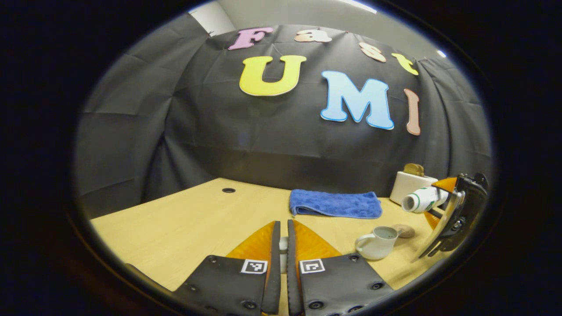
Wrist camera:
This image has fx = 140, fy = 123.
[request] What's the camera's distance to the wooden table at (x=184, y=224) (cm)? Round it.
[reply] 21 cm
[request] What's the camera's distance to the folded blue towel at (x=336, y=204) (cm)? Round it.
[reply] 38 cm
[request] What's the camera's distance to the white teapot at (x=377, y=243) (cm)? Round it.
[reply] 14 cm
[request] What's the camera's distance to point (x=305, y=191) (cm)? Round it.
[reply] 48 cm
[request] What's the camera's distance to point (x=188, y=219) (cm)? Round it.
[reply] 23 cm
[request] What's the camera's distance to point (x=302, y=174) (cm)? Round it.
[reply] 54 cm
